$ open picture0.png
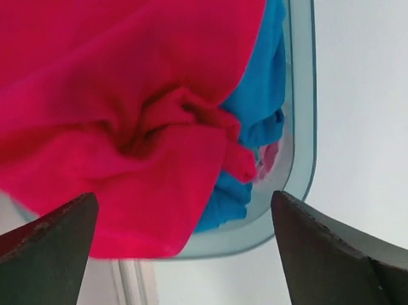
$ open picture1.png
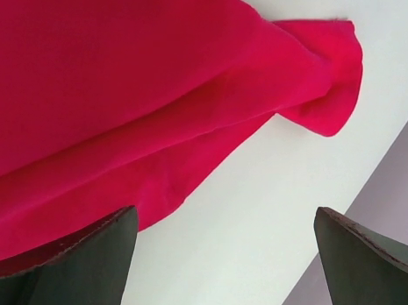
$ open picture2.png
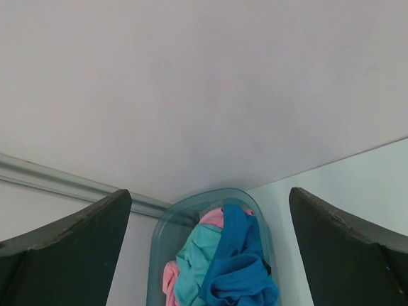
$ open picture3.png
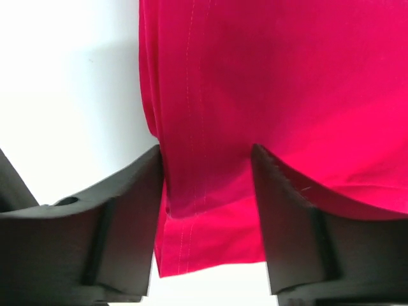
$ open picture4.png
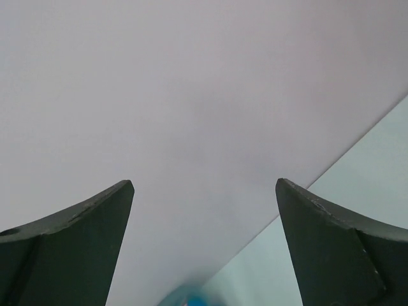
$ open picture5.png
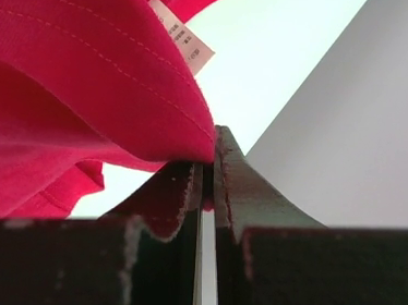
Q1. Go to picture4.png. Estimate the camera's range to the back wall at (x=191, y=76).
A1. 0.245 m

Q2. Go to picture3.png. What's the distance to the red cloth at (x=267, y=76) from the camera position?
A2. 0.133 m

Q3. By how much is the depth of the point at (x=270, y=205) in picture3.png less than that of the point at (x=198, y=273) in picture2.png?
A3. 0.349 m

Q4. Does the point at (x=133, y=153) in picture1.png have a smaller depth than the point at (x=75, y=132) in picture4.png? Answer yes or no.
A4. yes

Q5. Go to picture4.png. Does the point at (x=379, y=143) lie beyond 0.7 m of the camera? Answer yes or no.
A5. no

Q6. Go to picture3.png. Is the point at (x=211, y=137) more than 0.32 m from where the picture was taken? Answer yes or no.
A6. no

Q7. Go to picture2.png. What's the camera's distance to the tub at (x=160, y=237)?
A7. 0.536 m

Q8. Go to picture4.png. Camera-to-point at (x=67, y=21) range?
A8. 0.189 m

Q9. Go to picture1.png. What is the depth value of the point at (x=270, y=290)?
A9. 0.385 m

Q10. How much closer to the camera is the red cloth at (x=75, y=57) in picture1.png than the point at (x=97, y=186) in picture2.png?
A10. 0.285 m

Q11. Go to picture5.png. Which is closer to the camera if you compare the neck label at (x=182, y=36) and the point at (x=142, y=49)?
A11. the point at (x=142, y=49)

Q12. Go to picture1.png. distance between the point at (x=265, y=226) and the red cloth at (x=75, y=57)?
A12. 0.231 m

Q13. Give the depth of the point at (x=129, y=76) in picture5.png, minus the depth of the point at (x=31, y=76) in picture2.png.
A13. -0.122 m

